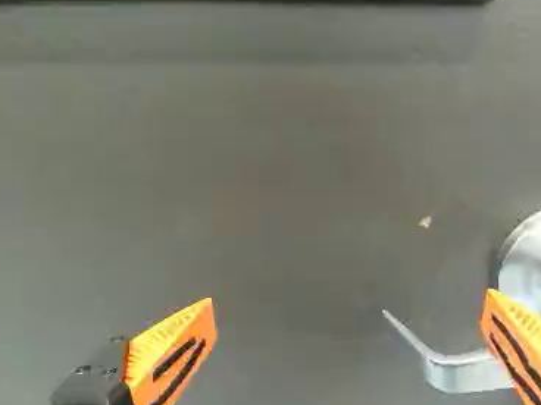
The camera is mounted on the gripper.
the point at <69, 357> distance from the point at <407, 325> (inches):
9
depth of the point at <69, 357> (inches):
10
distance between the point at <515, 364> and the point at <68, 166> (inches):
9
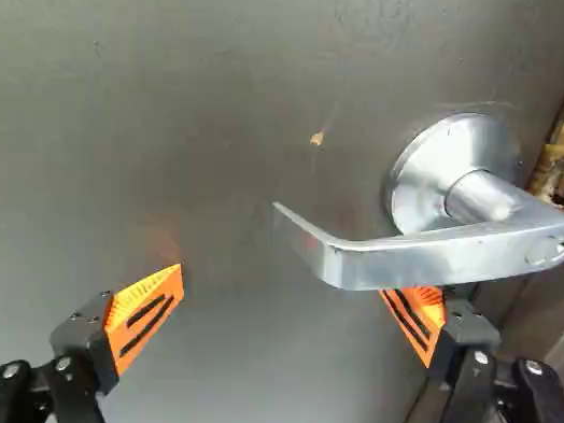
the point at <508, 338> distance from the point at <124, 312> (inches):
10
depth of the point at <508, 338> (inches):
8
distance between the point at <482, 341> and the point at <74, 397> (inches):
6
